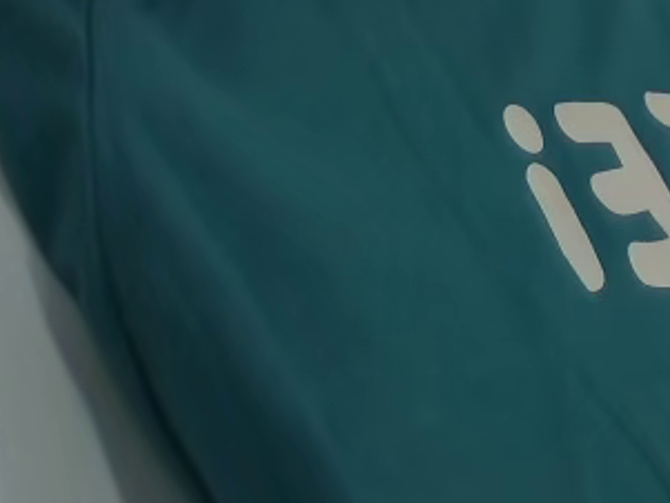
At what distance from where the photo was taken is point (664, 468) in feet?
0.964

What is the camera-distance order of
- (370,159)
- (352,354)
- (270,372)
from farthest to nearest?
(370,159), (352,354), (270,372)

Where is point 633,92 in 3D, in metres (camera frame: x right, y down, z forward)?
(0.081, -0.043, 0.374)

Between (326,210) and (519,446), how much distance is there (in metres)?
0.062

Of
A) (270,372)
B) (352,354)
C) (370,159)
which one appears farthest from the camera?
(370,159)

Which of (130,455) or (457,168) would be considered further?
(457,168)

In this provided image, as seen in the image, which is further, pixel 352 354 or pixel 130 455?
pixel 352 354

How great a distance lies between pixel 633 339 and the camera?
1.029 feet

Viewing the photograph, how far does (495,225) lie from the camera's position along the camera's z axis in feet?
1.004

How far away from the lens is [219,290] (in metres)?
0.228

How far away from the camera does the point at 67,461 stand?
218mm

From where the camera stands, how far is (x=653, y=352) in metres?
0.315

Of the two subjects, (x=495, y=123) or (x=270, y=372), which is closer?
(x=270, y=372)

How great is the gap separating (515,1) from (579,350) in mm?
108

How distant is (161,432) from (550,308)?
10.8 centimetres

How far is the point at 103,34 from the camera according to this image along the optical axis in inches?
9.71

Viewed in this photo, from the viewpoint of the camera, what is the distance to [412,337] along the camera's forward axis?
0.884ft

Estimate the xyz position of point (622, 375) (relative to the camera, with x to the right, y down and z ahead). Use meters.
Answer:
(0.065, 0.028, 0.304)

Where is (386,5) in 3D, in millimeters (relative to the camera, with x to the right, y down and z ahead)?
(12, -58, 328)

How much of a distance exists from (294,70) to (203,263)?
0.078m

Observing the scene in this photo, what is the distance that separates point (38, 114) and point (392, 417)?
0.084 m

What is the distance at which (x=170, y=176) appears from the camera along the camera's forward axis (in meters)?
0.241

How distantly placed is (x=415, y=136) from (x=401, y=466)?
0.287ft
